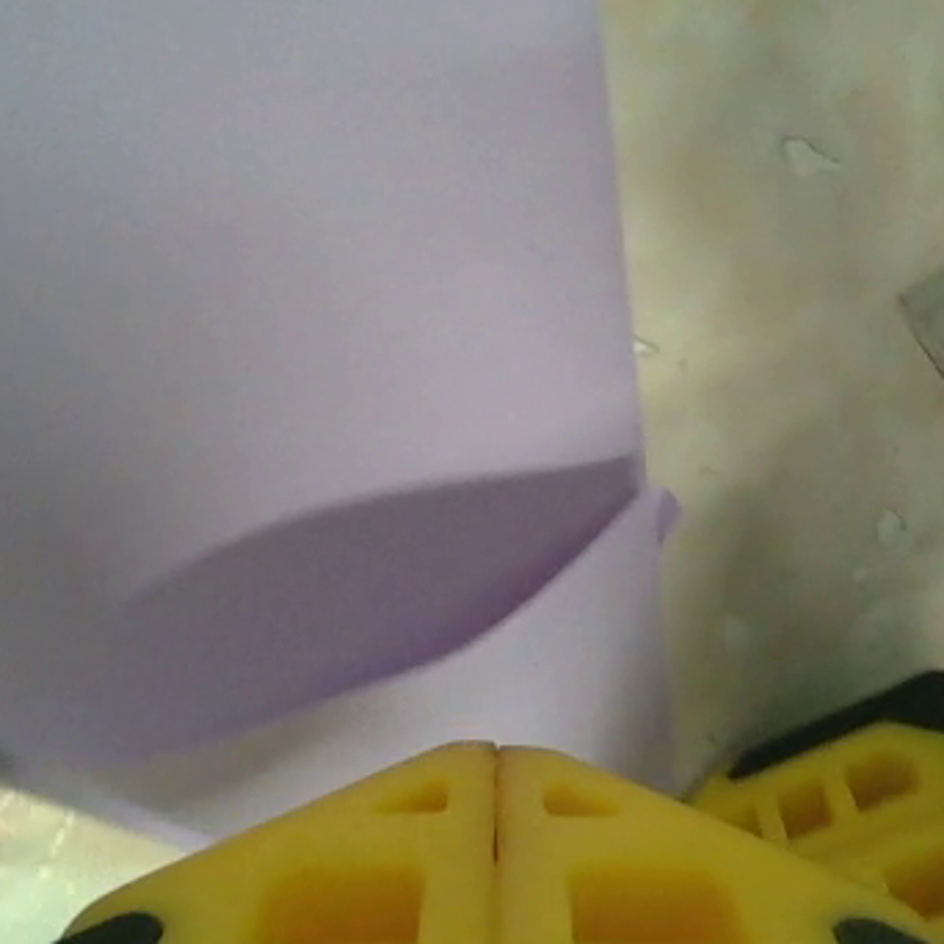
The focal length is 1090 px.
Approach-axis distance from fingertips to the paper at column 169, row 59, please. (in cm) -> 4.5 centimeters
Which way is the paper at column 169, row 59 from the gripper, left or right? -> left
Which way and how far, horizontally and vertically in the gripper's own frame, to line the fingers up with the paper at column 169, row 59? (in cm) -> left: 3.3 centimeters, up: 5.5 centimeters
